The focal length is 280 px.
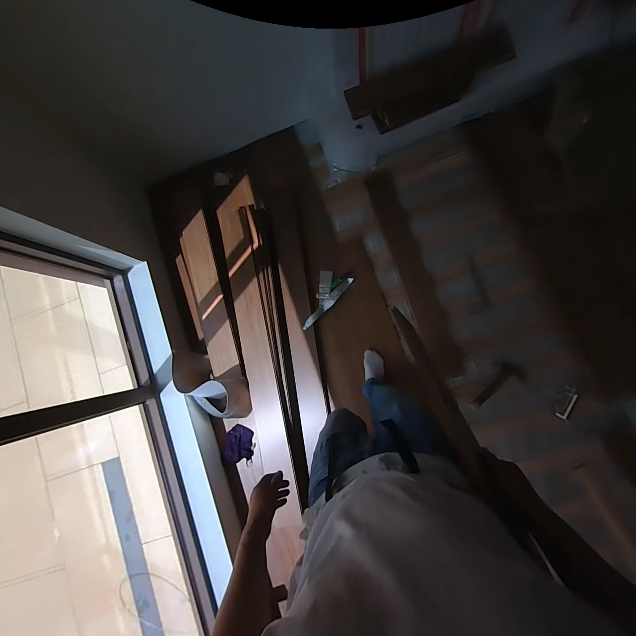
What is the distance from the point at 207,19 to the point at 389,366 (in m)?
1.645

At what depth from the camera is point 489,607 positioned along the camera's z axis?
8.27 inches

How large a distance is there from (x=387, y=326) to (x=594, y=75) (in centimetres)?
127.9

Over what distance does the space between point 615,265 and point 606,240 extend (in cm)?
11.5

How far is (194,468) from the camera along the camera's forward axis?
1.245 m

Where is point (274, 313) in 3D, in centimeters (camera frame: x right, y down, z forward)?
(-20.3, -2.0, 132.1)

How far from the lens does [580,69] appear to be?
1.155 metres

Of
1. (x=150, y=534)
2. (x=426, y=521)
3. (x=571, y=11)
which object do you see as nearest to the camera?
(x=426, y=521)

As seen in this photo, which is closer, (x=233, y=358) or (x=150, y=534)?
(x=233, y=358)

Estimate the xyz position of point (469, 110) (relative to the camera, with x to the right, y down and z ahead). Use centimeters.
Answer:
(69.5, -94.9, 129.9)

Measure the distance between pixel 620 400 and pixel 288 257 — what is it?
1596mm

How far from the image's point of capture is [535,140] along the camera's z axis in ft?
4.396

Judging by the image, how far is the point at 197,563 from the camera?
47.33 inches

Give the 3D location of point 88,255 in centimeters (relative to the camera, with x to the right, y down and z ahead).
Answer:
(-93.2, -25.3, 115.0)

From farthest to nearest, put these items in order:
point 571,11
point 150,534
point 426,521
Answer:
point 150,534 > point 571,11 > point 426,521

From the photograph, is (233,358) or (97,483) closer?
(233,358)

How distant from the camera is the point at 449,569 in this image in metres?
0.249

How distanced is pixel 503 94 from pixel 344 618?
6.147 ft

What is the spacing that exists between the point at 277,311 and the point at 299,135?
0.912m

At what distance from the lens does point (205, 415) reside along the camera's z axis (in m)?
1.341

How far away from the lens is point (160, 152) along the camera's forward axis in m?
1.330

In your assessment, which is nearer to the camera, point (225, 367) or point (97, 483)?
point (225, 367)

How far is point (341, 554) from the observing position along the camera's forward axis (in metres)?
0.316
